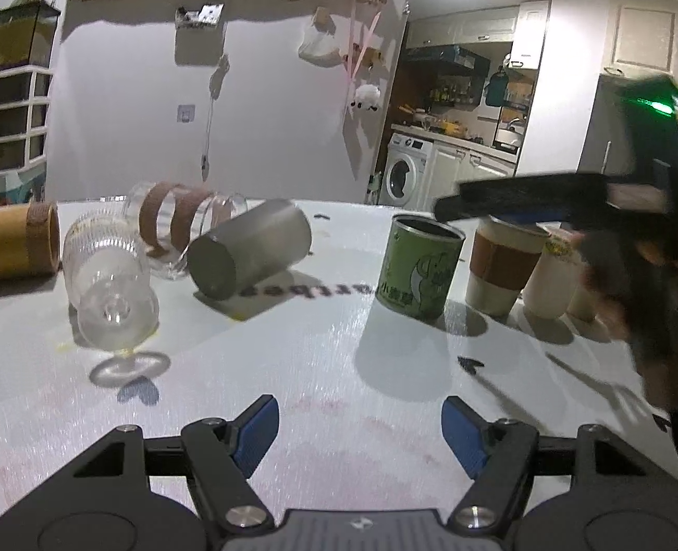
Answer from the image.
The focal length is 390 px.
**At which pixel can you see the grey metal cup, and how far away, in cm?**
(250, 256), 33cm

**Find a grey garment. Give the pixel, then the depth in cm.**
This photo doesn't show any grey garment.

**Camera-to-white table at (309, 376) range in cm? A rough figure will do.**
The depth is 26cm.

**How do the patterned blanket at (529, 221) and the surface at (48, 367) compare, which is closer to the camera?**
I don't see any patterned blanket in this image.

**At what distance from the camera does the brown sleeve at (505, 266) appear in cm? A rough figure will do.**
That's 37cm.

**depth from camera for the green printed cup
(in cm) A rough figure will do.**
35cm.

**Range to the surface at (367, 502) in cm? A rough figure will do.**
The surface at (367, 502) sits about 17cm away.

